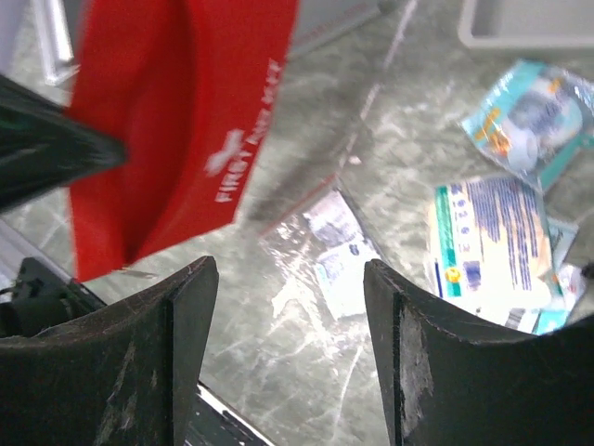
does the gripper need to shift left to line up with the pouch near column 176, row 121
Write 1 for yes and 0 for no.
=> 1
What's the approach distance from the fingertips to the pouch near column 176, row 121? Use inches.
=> 3.3
